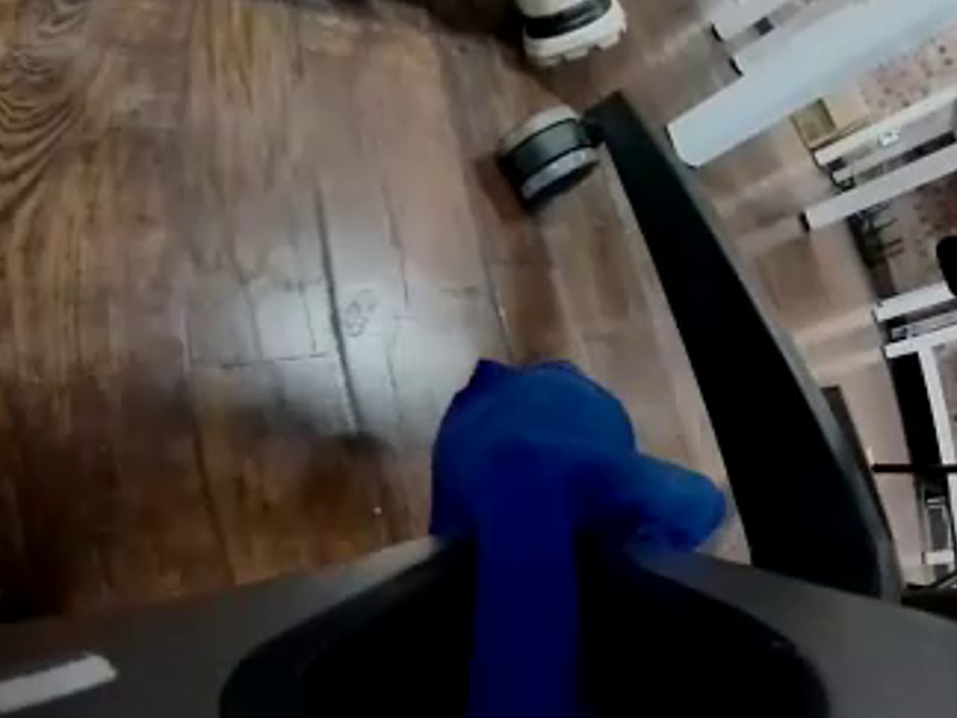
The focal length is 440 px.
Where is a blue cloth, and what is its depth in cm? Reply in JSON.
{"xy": [539, 468], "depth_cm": 9.4}
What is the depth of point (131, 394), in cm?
13.6
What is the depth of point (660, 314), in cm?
39.6
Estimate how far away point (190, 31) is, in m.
0.184
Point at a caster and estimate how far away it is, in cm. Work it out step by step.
Position in the image: (553, 146)
Edges: (509, 178), (587, 129)
Apparent span = √((587 − 509)² + (178 − 129)²) = 92 px
True span ≈ 6.1 cm
Distance = focal length × true span ÷ apparent span = 440 × 6.1 ÷ 92 = 29.2 cm
